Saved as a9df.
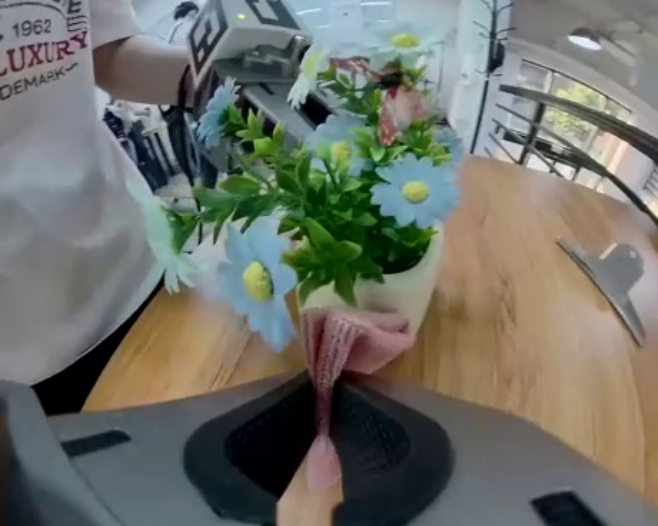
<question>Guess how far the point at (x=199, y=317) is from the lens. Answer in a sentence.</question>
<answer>The point at (x=199, y=317) sits 7.2 in from the camera.</answer>
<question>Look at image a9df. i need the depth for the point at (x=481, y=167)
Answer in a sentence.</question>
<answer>In camera coordinates, the point at (x=481, y=167) has a depth of 14.0 in.</answer>
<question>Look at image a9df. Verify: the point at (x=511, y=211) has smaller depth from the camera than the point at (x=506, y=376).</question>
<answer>No</answer>
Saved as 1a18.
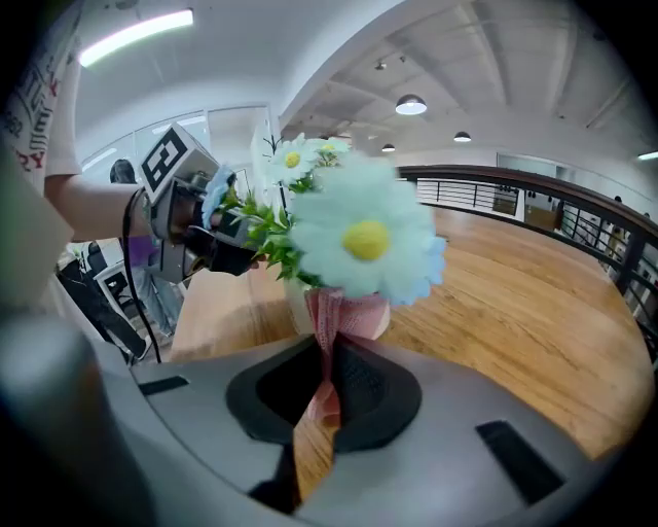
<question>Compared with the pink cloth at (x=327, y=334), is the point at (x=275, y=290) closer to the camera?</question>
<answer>No</answer>
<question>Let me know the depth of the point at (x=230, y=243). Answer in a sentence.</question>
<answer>The point at (x=230, y=243) is at a depth of 5.0 in.</answer>
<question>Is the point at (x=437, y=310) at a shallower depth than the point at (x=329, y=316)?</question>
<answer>No</answer>
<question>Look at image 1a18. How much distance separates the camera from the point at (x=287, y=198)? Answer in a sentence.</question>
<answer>The z-distance from the camera to the point at (x=287, y=198) is 87.8 in.</answer>
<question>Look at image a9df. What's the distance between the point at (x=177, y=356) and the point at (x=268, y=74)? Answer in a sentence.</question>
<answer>The estimated distance from the point at (x=268, y=74) to the point at (x=177, y=356) is 9.6 in.</answer>
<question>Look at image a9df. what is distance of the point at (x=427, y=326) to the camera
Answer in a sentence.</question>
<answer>Looking through the camera, the point at (x=427, y=326) is about 6.4 in away.</answer>
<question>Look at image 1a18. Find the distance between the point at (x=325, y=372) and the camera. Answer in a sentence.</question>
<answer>The point at (x=325, y=372) appears at a camera distance of 3.8 in.</answer>
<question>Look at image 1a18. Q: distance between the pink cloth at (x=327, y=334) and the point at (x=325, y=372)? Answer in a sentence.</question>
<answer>The distance from the pink cloth at (x=327, y=334) to the point at (x=325, y=372) is 1.3 in.</answer>
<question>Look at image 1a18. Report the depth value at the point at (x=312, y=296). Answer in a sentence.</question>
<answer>The camera sees the point at (x=312, y=296) at a depth of 3.9 in.</answer>
